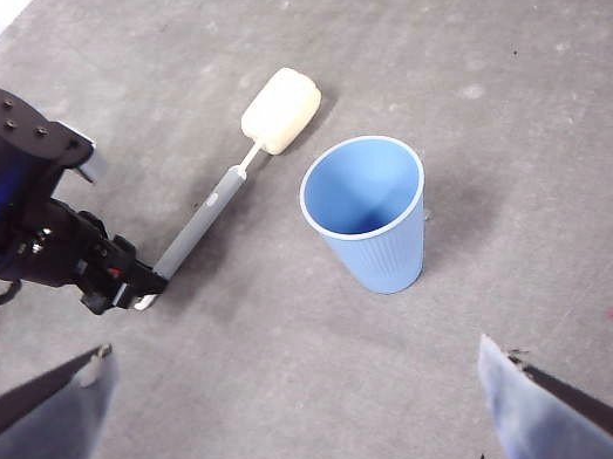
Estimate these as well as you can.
- distance, fingertips to the blue ribbed cup: 28 cm
- L/R of the grey handle w.r.t. gripper: Left
